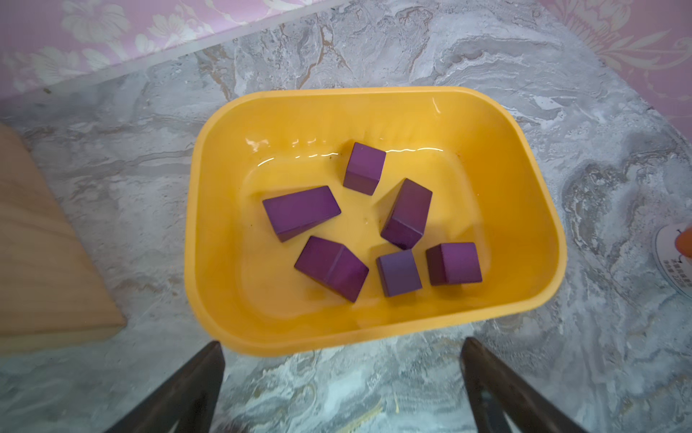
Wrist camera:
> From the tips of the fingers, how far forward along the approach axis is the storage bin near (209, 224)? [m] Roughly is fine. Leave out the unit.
0.08
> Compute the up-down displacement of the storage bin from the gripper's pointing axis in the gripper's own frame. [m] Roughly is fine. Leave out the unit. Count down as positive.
-0.01
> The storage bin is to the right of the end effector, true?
No
